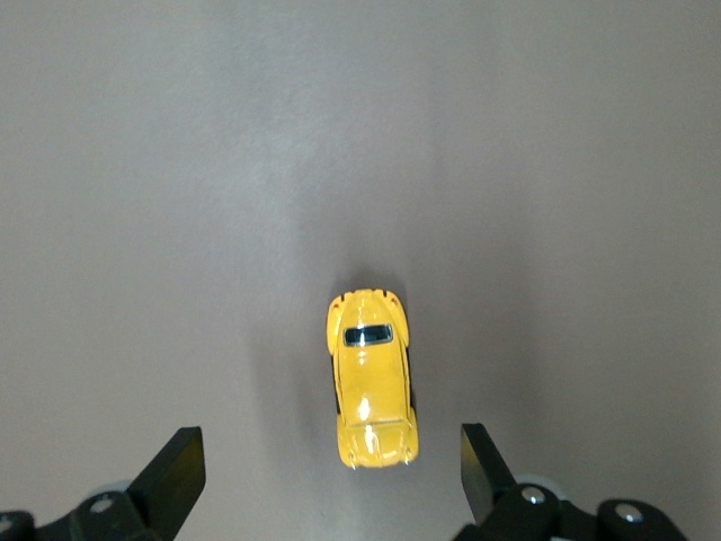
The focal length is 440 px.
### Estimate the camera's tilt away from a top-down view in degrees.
6

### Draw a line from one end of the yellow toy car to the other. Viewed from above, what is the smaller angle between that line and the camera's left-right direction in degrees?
85

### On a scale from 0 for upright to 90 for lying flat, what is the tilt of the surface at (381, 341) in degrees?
66

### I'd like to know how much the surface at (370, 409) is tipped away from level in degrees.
8

